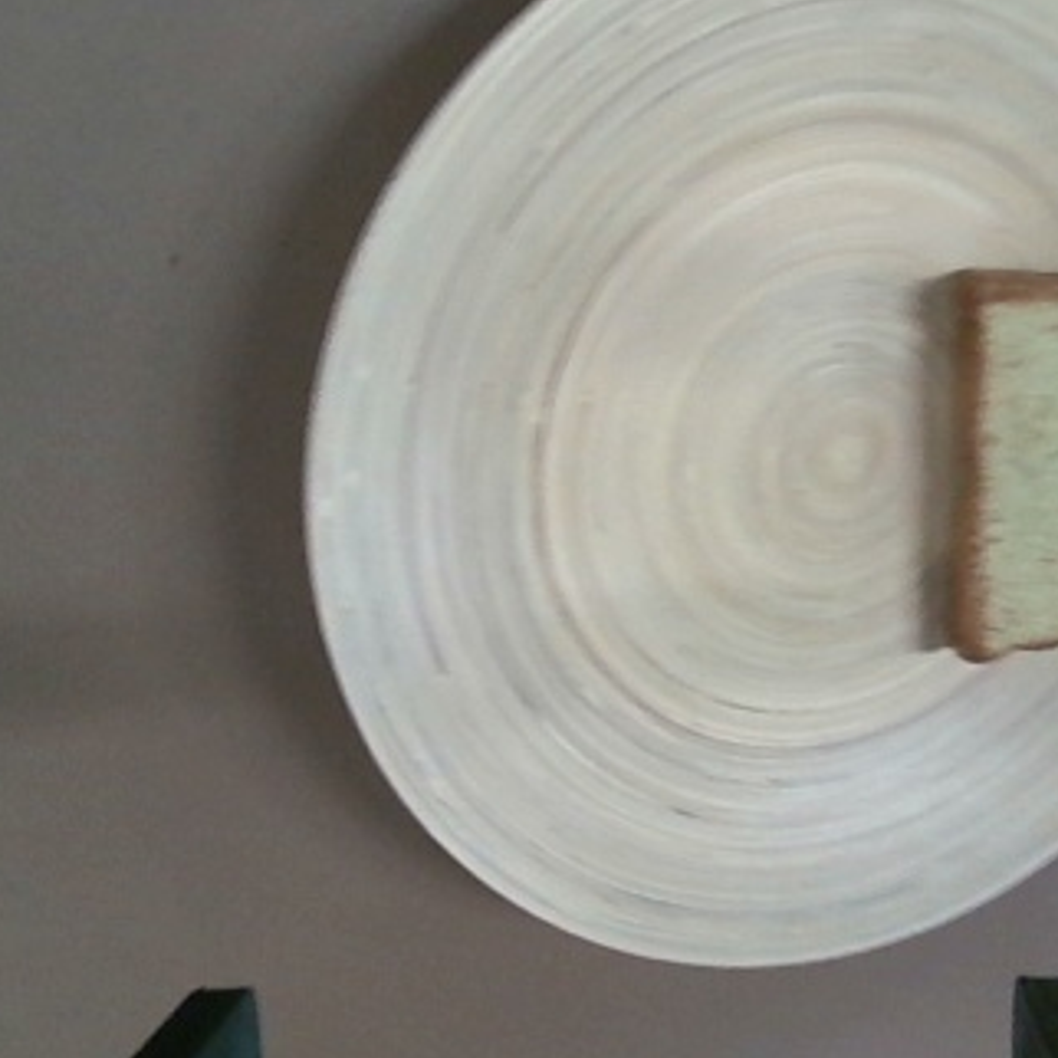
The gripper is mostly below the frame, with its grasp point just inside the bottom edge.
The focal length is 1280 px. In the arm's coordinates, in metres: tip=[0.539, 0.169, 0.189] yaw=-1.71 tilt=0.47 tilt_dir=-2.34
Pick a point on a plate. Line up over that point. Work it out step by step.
Plate: pixel (619, 478)
Going straight down, the gripper lands at: (416, 563)
Gap right in the image ≈ 0.059 m
Gap up in the image ≈ 0.007 m
Image right, in the arm's axes = (cos(yaw), sin(yaw)) = (cos(-1.71), sin(-1.71)) = (-0.139, -0.990)
Image up, in the arm's axes = (-sin(yaw), cos(yaw)) = (0.990, -0.139)
Move = gap right × image right + gap up × image up = 0.059 × (-0.139, -0.990) + 0.007 × (0.990, -0.139) = (-0.001, -0.059) m
Target = tip + move = (0.539, 0.169) + (-0.001, -0.059) = (0.538, 0.110) m
Distance to move = √((-0.001)² + (-0.059)²) = 0.059 m
Lined up to begin with (within 0.02 m)? 0.059 ≥ 0.02, so no
